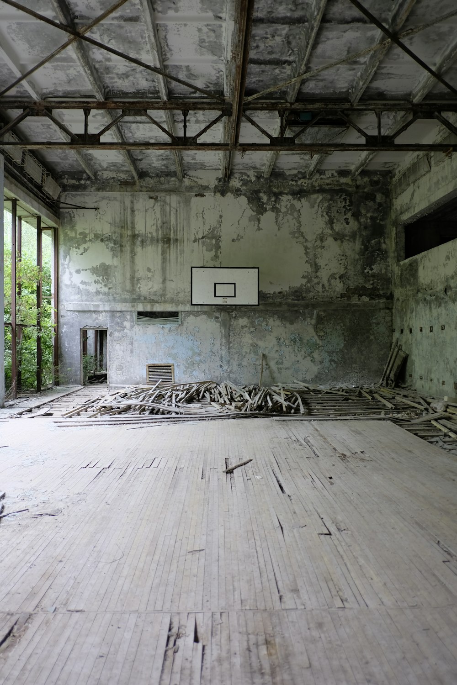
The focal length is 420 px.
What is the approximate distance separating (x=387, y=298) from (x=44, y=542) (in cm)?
1159

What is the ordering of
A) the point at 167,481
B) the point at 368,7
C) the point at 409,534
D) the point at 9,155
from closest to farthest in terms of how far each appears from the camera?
1. the point at 409,534
2. the point at 167,481
3. the point at 368,7
4. the point at 9,155

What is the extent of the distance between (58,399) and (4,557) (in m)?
7.80

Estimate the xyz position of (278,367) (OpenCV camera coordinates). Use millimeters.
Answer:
(1473, 747, 12383)

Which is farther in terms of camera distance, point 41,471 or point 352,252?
point 352,252

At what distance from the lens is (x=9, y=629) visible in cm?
213

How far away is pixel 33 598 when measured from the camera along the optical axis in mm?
2375

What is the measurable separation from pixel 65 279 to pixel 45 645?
1166cm

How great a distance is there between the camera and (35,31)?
6547 millimetres

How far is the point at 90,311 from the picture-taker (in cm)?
1245

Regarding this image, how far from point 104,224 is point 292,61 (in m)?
7.20

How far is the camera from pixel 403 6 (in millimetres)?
6062

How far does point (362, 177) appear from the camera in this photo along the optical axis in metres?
12.5

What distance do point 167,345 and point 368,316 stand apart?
6.02 meters

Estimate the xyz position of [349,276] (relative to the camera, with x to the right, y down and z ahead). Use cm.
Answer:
(360, -198, 1254)

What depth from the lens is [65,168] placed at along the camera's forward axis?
39.3 ft

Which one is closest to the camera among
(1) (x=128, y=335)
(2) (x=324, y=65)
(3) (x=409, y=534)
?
(3) (x=409, y=534)

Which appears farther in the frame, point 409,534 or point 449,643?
point 409,534

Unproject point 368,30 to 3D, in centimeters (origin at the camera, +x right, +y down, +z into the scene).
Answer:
(220, -492, 662)

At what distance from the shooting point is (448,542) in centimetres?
305

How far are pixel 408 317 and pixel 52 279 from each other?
10.2 m

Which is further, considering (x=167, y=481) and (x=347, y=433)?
(x=347, y=433)

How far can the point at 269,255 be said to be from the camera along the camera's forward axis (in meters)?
12.5
